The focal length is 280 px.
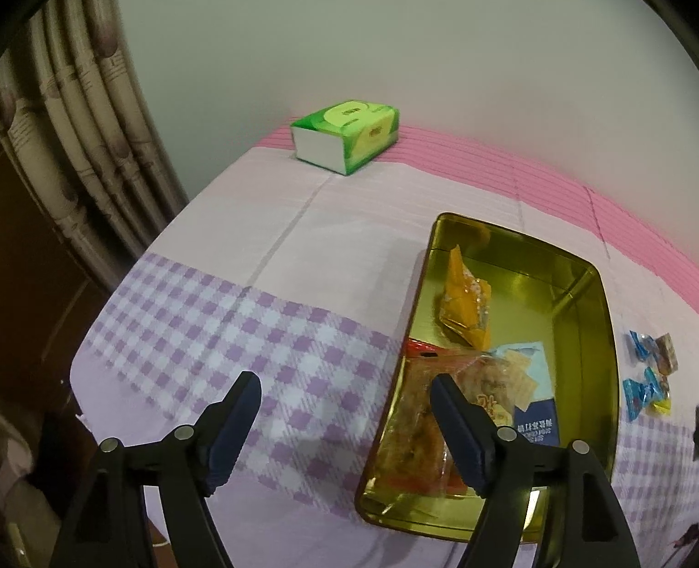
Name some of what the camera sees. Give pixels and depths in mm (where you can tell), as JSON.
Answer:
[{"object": "green tissue pack", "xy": [347, 133], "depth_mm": 316}, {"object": "orange packet", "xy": [466, 303], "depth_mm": 200}, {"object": "cracker pack", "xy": [521, 380], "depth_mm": 176}, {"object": "curtain", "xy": [82, 142]}, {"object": "gold tin", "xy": [602, 338]}]

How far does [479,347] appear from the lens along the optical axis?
0.204m

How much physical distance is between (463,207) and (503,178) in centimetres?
12.2

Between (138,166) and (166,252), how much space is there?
673 millimetres

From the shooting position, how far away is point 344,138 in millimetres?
316

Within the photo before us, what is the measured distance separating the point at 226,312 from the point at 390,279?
15.1 cm

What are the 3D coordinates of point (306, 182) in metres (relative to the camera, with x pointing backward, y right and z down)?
(-0.353, -0.056, -0.135)

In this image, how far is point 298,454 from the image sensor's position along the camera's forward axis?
16.5cm

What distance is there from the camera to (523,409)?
6.39 inches

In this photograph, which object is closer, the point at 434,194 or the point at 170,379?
the point at 170,379

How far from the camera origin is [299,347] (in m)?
0.213

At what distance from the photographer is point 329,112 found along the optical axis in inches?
13.83

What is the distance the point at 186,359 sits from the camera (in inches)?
8.33

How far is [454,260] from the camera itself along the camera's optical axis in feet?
0.726

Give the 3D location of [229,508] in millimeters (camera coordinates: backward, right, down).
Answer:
(-140, -85, 158)

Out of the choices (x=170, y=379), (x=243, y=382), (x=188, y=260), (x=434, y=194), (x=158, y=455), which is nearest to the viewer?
(x=158, y=455)

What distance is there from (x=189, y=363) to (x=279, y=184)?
0.251 metres

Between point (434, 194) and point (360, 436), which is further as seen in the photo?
point (434, 194)
